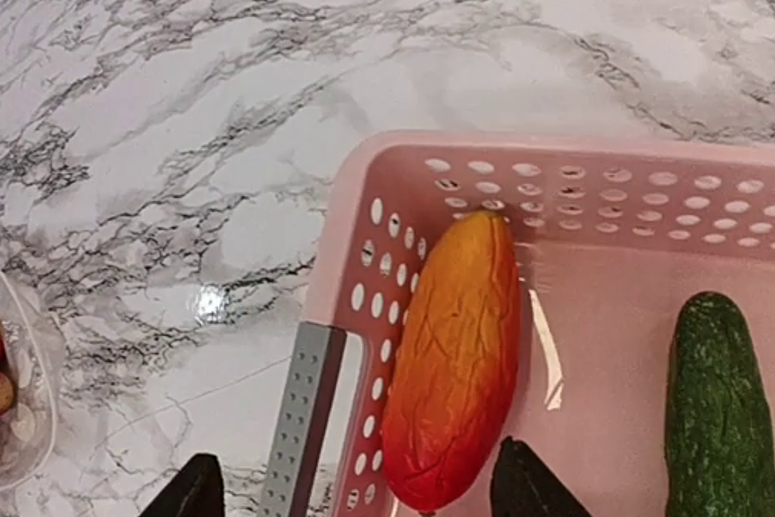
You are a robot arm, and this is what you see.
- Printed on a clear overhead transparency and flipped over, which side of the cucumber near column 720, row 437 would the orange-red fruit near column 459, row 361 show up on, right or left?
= right
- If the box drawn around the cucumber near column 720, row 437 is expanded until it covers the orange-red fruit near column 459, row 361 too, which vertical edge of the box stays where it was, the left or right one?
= right
